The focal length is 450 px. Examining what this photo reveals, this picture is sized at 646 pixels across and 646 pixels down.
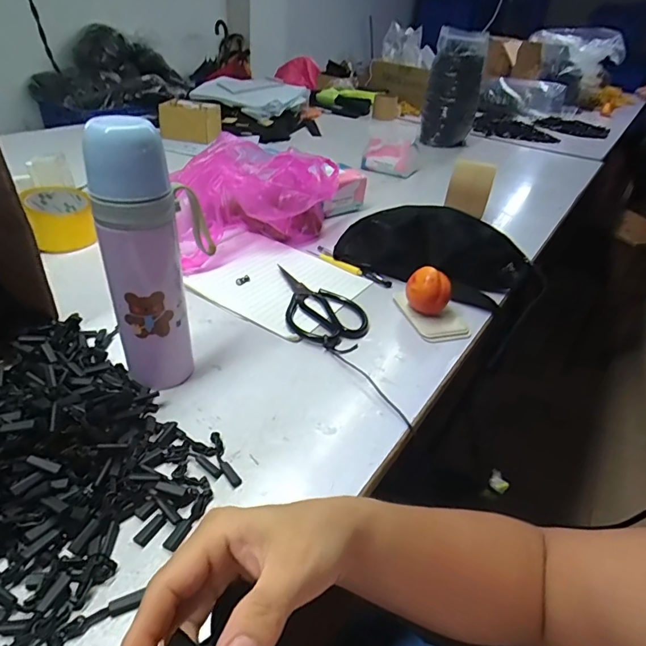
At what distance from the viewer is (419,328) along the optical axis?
0.559 meters

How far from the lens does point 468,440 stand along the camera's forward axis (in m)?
2.089

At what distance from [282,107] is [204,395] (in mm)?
1083

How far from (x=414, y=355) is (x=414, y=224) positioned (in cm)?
22.4

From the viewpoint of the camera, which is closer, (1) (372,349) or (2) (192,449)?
(2) (192,449)

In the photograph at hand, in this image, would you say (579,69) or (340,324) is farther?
(579,69)

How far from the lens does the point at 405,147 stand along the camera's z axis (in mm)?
1074

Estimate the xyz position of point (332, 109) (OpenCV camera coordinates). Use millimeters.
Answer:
(34, -773, 1620)

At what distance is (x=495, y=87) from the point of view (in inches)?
73.33

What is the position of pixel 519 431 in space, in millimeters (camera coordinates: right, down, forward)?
(910, 504, 2072)

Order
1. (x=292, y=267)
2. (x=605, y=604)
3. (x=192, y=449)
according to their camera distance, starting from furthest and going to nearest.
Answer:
1. (x=292, y=267)
2. (x=192, y=449)
3. (x=605, y=604)

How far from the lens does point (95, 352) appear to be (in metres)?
0.480

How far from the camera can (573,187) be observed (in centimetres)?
116.9

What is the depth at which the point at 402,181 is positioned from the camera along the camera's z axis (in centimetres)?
108.4

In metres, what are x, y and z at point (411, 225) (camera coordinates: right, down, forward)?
(0.129, -0.143, 0.652)

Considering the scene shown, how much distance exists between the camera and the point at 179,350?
1.455 feet

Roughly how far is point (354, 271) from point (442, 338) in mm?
179

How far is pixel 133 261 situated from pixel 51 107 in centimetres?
237.7

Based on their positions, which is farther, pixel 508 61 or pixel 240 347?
pixel 508 61

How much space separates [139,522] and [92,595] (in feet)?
0.175

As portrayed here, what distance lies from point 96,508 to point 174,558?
162 millimetres

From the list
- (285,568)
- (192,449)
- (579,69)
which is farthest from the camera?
(579,69)

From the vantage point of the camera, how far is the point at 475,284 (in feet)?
2.117
